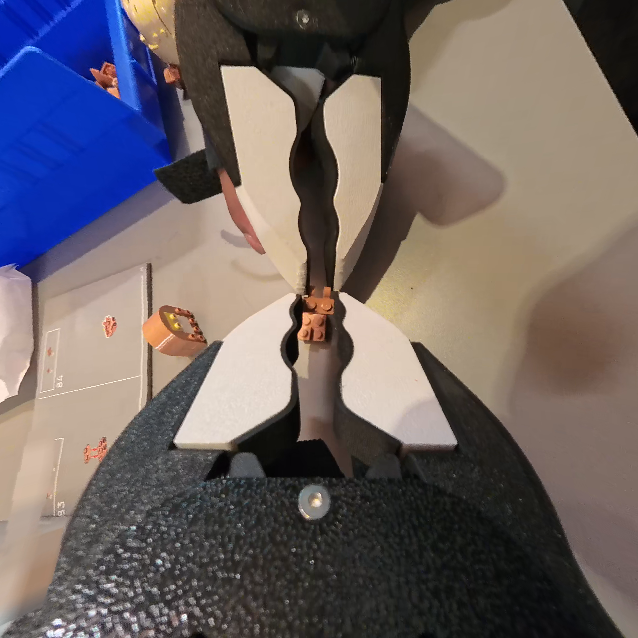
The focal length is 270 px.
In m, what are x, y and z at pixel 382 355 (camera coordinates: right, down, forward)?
(0.021, 0.012, 0.088)

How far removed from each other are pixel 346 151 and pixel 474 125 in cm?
10.7

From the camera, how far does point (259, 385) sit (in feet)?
0.253

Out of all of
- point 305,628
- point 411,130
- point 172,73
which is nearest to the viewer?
point 305,628

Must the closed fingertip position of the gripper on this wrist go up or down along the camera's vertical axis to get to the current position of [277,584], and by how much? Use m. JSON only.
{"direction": "down", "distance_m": 0.050}

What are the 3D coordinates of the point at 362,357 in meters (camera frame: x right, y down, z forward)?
(0.014, 0.013, 0.087)

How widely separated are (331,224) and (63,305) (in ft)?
0.890

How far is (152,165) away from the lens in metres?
0.233

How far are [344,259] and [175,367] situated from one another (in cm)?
15.1

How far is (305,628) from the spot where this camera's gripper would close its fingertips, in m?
0.119

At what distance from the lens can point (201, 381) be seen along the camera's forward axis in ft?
0.257

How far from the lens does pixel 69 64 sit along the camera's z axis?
0.292 metres

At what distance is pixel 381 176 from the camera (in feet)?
0.404

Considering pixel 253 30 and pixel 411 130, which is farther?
pixel 411 130

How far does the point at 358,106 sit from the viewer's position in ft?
0.373

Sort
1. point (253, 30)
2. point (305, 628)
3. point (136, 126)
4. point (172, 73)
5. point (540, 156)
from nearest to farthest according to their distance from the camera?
1. point (305, 628)
2. point (253, 30)
3. point (540, 156)
4. point (136, 126)
5. point (172, 73)

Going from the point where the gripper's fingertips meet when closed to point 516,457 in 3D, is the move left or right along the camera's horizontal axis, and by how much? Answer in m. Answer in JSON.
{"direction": "right", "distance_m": 0.045}

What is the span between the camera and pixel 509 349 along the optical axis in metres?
0.135

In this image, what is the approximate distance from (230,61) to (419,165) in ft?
0.395

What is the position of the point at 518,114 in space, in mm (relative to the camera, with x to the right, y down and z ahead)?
(117, -121, 157)

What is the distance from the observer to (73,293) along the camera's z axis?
0.813 feet

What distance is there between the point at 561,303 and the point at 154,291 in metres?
0.271

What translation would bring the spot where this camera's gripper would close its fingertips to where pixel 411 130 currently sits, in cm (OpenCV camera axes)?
(6.2, -11.4, 3.5)

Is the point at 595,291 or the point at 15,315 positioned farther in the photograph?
the point at 15,315

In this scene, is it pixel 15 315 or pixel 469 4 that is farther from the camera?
pixel 15 315

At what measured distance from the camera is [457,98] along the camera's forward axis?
0.563ft

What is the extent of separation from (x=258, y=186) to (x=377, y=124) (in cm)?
6.0
